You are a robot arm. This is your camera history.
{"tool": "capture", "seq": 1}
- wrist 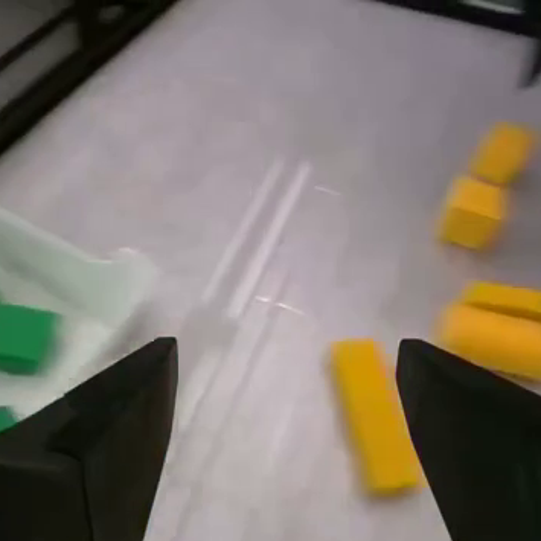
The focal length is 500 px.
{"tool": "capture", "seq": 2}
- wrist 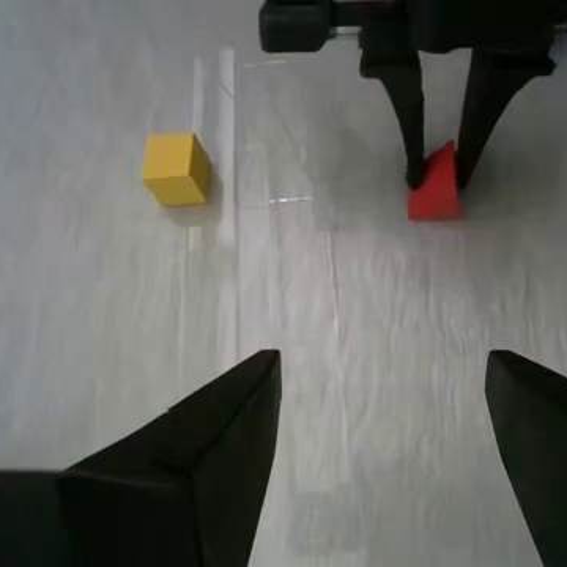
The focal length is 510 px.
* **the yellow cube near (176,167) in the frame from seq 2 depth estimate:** 0.288m
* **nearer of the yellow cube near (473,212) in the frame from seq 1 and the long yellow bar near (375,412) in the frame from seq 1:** The long yellow bar
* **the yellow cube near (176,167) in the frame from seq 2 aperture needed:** 0.040m
